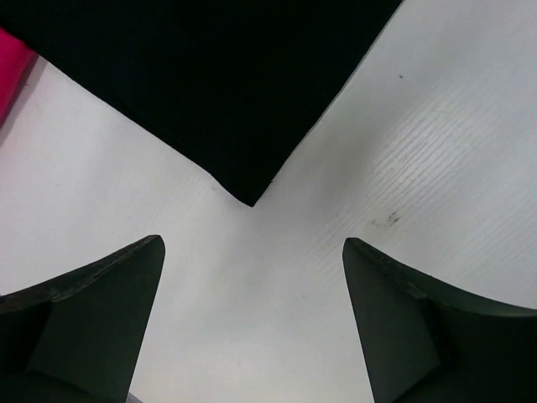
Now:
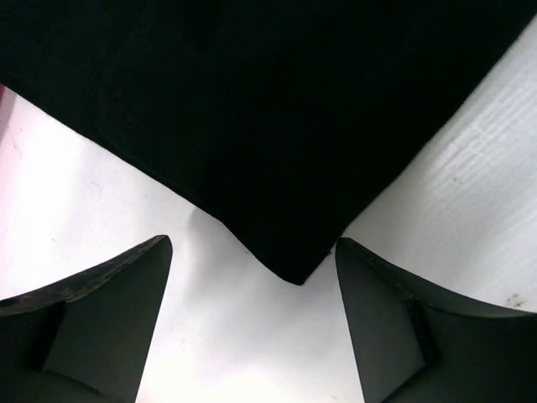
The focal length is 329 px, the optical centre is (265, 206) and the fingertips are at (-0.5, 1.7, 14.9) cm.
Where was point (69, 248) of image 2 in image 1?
[89, 197]
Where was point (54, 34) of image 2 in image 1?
[86, 22]
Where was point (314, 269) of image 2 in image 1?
[262, 194]
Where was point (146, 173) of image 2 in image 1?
[152, 132]
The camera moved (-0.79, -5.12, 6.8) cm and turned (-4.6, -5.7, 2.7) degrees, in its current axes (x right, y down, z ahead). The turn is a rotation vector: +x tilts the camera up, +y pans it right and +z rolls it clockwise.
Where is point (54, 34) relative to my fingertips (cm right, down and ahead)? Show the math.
Match in image 1: (86, 22)
Lens distortion: small
With the camera's turn undone = (86, 22) rotated by (4.6, 5.7, -2.7) degrees = (110, 4)
Parallax in x = 110 - 54 = 56 px
Pixels from centre = 110 - 265 = -155 px
Depth = (focal length * move right - pixels from centre * move ahead) / parallax = (329 * (-0.79) - (-155) * 6.8) / 56 = (-259.91 - (-1054)) / 56 = 794.09 / 56 = 14.2 cm
Right of the camera = (x - centre x) * depth / focal length = (54 - 265) * 14.2 / 329 = -9.1 cm
Down from the camera = (y - centre y) * depth / focal length = (34 - 206) * 14.2 / 329 = -7.4 cm
Offset = (right, down, depth) - fingertips = (-9.1, -7.4, 14.2) - (-0.5, 1.7, 14.9) = (-8.6, -9.1, -0.7) cm
Between the fingers? no
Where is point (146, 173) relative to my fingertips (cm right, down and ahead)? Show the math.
Match in image 1: (152, 132)
Lens distortion: small
With the camera's turn undone = (152, 132) rotated by (4.6, 5.7, -2.7) degrees = (182, 111)
Parallax in y = 111 - 173 = -62 px
Pixels from centre = 111 - 206 = -95 px
Depth = (focal length * move down - pixels from centre * move ahead) / parallax = (329 * (-5.12) - (-95) * 6.8) / (-62) = (-1684.48 - (-646)) / (-62) = -1038.48 / (-62) = 16.7 cm
Right of the camera = (x - centre x) * depth / focal length = (146 - 265) * 16.7 / 329 = -6.0 cm
Down from the camera = (y - centre y) * depth / focal length = (173 - 206) * 16.7 / 329 = -1.7 cm
Offset = (right, down, depth) - fingertips = (-6.0, -1.7, 16.7) - (-0.5, 1.7, 14.9) = (-5.5, -3.4, 1.8) cm
Between the fingers? no
